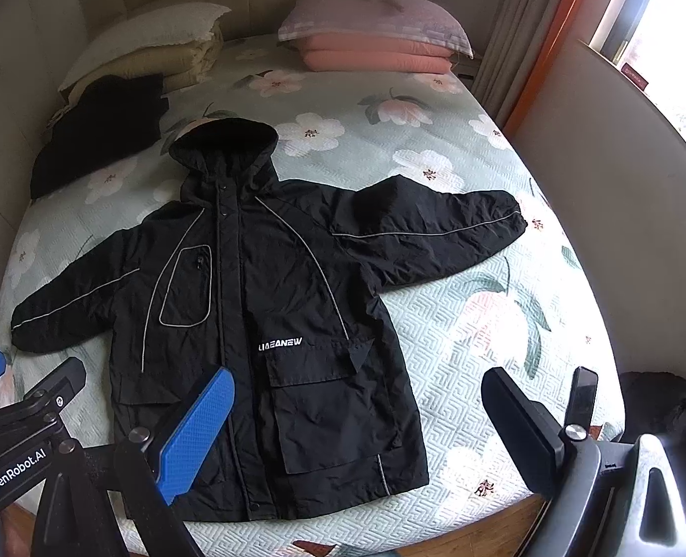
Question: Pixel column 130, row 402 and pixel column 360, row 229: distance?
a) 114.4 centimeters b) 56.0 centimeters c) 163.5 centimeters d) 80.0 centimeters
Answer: b) 56.0 centimeters

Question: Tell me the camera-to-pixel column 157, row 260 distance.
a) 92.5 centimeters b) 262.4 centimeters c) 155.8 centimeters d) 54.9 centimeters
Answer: d) 54.9 centimeters

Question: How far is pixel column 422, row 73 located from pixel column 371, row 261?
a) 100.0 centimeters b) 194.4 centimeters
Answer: a) 100.0 centimeters

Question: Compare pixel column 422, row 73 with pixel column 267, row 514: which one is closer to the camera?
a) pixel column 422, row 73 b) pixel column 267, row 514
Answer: b) pixel column 267, row 514

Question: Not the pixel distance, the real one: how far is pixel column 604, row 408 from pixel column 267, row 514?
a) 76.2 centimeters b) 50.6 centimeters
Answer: a) 76.2 centimeters

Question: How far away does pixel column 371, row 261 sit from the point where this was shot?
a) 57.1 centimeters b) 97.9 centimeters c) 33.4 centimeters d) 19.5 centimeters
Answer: a) 57.1 centimeters

